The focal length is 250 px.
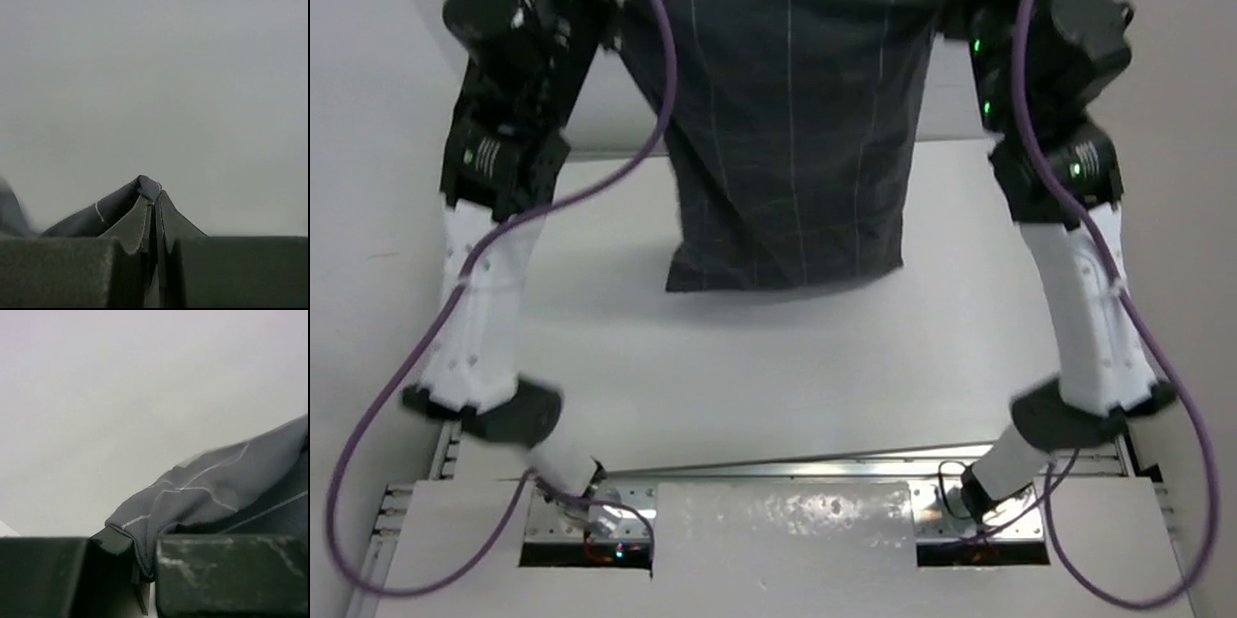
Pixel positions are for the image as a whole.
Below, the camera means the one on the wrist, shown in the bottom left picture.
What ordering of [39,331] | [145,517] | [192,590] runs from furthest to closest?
[39,331]
[145,517]
[192,590]

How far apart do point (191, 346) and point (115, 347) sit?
5.79 inches

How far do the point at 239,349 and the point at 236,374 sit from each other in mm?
48

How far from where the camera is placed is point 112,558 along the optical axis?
0.046 metres

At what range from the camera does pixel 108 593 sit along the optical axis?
5.2 centimetres

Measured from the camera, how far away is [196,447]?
59.7cm

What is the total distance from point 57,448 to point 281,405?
52.0 cm

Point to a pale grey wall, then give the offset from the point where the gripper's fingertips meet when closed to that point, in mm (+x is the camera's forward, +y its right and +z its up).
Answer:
(150, 406), offset (391, -7, 141)

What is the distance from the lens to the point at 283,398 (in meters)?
0.554

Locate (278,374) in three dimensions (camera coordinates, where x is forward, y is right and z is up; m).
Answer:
(0.527, 0.268, 0.193)

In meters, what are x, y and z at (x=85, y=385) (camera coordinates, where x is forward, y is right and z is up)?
(0.506, -0.136, 0.156)

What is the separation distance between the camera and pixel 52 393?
0.510 m

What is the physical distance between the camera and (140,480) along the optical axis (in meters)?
0.631

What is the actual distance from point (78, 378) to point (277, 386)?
0.422 metres

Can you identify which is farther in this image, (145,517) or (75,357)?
(75,357)

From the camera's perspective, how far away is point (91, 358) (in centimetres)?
48.4

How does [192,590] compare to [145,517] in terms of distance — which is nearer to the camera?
[192,590]

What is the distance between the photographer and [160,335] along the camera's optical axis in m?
0.473
